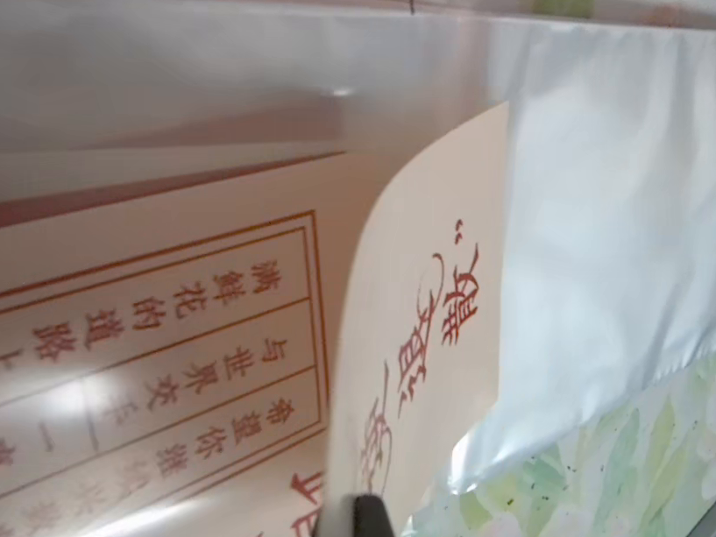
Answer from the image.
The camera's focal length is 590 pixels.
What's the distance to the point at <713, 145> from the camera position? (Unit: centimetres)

25.5cm

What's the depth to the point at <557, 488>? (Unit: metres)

0.269m

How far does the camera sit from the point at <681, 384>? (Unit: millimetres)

310mm

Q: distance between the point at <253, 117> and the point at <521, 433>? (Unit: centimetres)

16.4cm

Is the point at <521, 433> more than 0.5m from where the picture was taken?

No

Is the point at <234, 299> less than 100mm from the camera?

No

